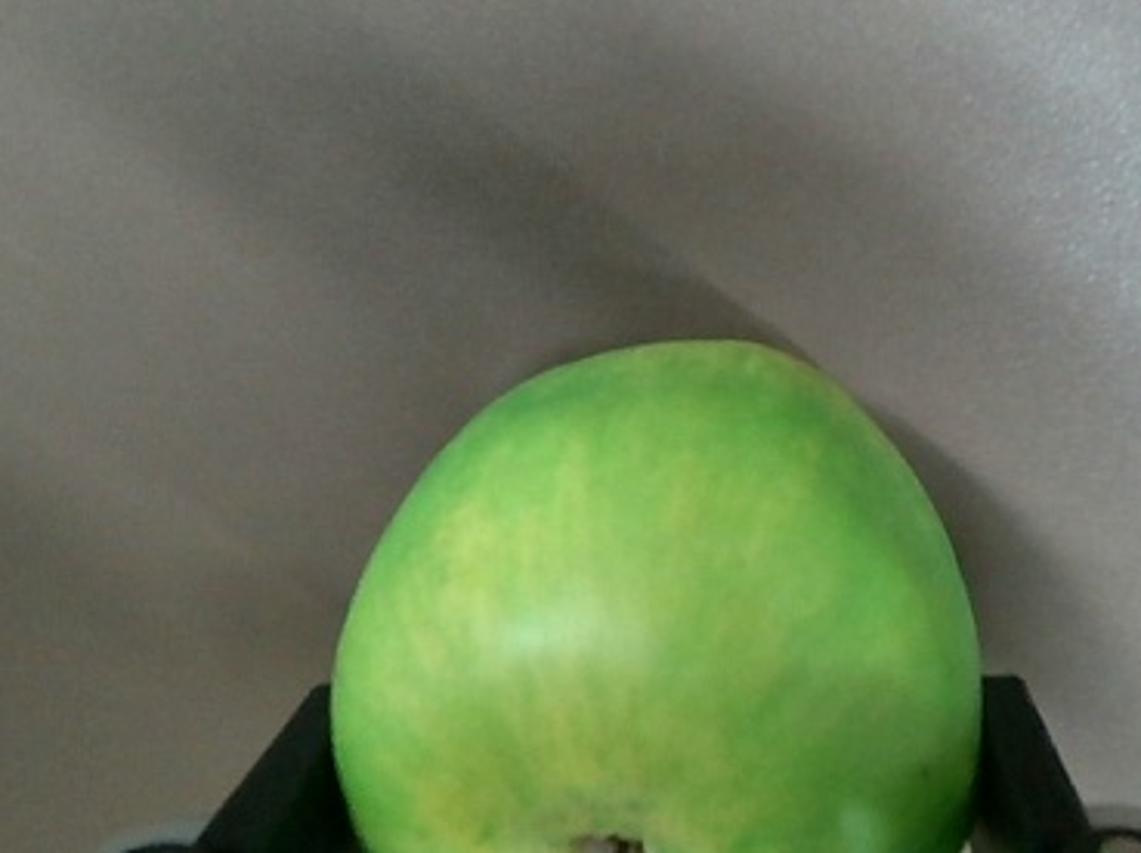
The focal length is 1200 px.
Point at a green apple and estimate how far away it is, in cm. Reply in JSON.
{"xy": [657, 712], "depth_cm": 11.4}
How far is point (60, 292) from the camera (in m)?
0.19
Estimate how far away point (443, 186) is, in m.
0.18
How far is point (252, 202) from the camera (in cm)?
18.1
